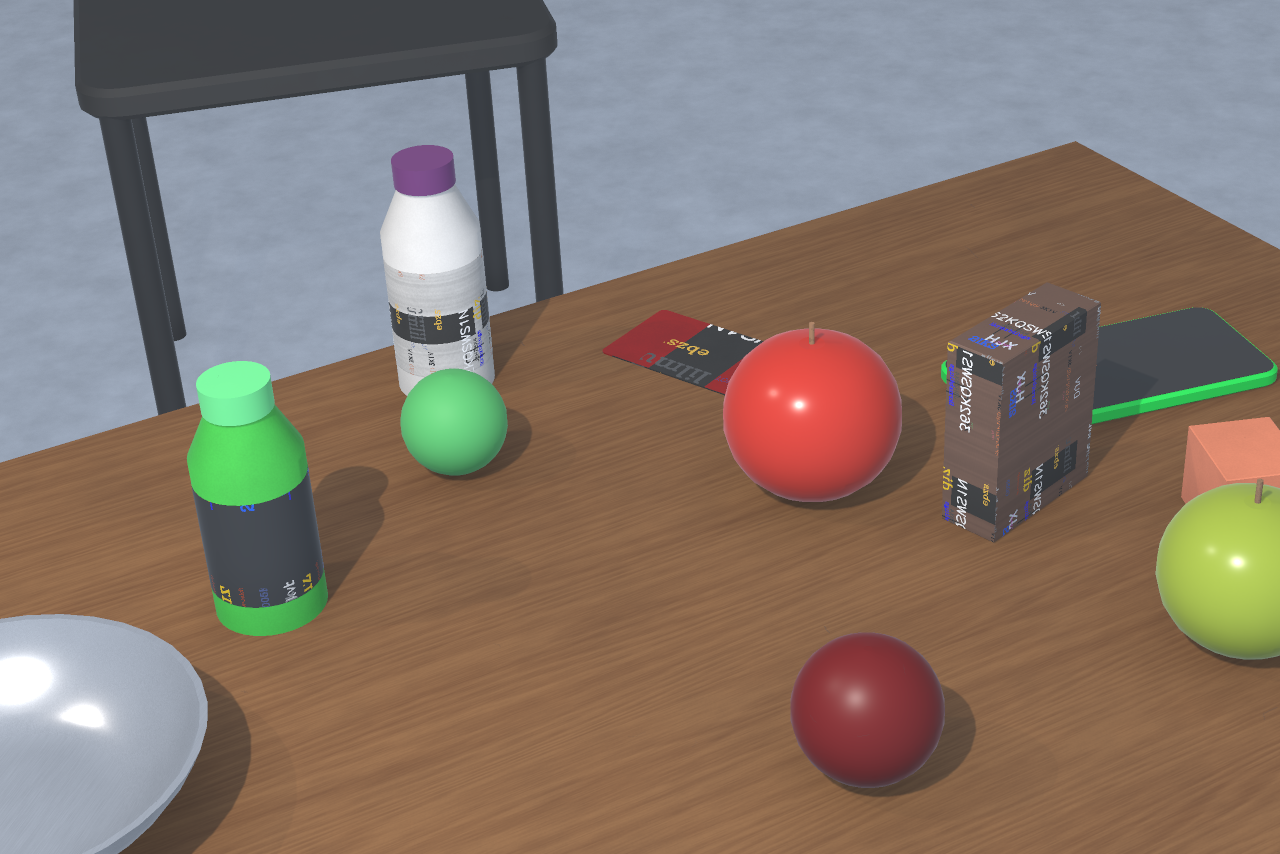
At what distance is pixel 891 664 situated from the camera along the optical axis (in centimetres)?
76.0

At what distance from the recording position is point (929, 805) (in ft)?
2.547

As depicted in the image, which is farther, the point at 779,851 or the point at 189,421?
the point at 189,421

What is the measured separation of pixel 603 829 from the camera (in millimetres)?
774

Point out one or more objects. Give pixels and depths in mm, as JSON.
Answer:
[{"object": "box", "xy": [1019, 410], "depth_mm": 891}, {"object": "card", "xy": [684, 349], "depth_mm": 1073}]

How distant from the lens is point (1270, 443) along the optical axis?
903 mm

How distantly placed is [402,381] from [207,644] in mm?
211

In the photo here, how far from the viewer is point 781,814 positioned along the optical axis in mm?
776

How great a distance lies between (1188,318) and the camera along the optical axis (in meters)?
1.061

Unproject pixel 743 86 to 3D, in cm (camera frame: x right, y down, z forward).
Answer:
(14.7, -48.2, 295.0)

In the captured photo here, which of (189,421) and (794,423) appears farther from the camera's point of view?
(189,421)

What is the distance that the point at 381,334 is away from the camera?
7.826 feet

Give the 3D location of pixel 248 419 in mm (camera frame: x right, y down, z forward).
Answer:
(-158, -3, 840)

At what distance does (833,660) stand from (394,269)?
34.9 centimetres

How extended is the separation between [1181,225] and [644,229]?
1.451m

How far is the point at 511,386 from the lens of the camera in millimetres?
1052

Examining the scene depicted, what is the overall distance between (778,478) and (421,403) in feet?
0.555

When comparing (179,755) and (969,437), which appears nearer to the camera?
(179,755)
